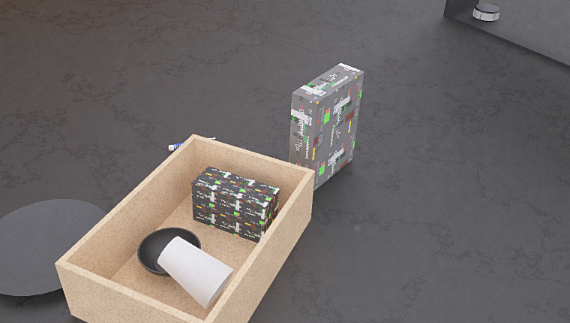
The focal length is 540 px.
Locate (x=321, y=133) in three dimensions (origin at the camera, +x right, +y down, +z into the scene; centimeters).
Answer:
(7.0, -5.4, 104.5)

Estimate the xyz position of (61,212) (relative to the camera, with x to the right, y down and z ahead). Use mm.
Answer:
(-431, 99, 1029)

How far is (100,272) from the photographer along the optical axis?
34.70 inches

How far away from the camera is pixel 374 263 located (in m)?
0.971

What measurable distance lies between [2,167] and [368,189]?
0.786 m

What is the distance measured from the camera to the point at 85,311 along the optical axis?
0.829m

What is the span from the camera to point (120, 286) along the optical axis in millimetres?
757

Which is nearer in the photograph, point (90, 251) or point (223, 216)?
point (90, 251)

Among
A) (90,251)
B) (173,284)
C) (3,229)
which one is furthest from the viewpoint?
(3,229)

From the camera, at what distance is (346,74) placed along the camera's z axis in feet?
3.516

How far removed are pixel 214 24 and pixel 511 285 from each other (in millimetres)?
1252

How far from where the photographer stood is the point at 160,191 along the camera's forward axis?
3.240ft

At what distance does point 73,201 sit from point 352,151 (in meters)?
0.591

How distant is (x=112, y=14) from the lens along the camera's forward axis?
1.837 meters

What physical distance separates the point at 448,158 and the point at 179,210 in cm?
61.1

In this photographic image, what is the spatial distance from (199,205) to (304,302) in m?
0.267

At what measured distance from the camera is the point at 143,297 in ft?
2.438

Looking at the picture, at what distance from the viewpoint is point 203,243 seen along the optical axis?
99.0 centimetres

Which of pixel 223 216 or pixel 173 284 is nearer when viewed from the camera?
pixel 173 284

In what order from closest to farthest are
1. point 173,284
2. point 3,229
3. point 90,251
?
point 90,251
point 173,284
point 3,229

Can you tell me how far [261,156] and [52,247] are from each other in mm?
414

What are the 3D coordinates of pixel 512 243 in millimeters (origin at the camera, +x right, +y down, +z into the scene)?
(427, 154, 1022)
